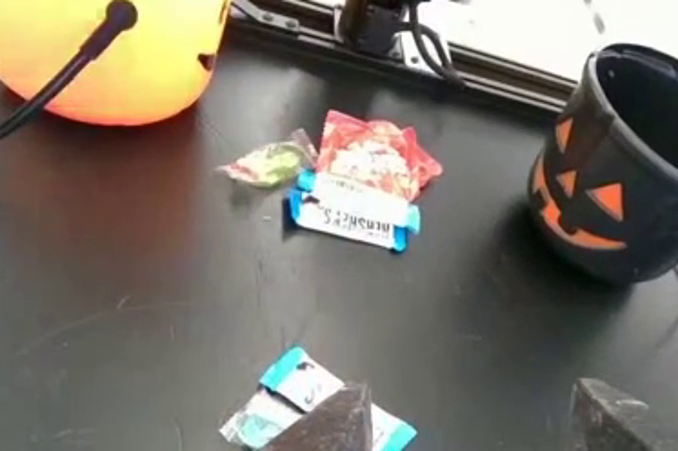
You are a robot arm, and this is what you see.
<question>what's the in-plane offset to the orange bowl seen at 89,57 from the tool tip's line
Reply in plain English.</question>
<answer>189 millimeters left and 75 millimeters up to line up with the orange bowl seen at 89,57.</answer>
<question>What advance is still needed to bring the fingertips level with the orange bowl seen at 89,57? Reply in plain English.</question>
<answer>256 millimeters more.</answer>
